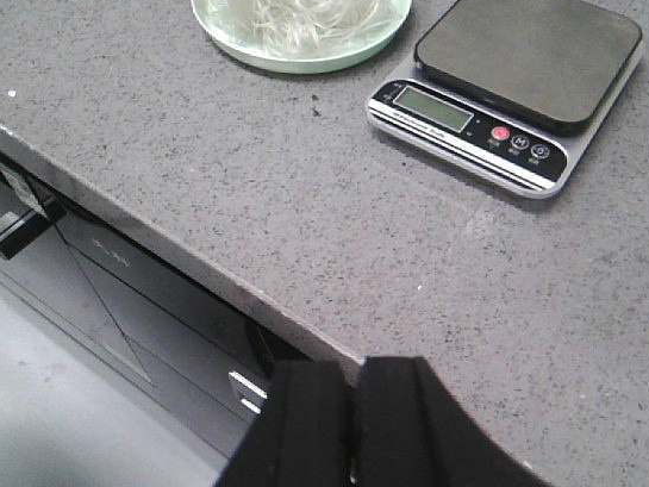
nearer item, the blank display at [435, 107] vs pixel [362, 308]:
Pixel [362, 308].
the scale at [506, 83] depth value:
41.0 centimeters.
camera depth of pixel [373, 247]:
37.2 centimeters.
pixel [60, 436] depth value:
108.3 centimeters.
